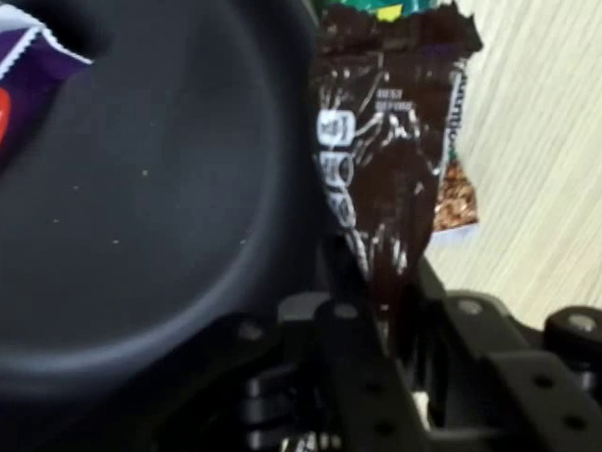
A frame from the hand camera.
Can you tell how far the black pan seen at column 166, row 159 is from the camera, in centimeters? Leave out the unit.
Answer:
28.3
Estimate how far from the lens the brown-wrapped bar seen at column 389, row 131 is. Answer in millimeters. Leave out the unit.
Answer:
134
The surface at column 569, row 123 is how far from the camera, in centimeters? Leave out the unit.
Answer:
29.0
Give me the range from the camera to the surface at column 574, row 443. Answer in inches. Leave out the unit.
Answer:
3.6
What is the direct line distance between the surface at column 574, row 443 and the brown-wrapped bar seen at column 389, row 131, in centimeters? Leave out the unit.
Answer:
6.6
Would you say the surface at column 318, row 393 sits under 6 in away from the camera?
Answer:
yes
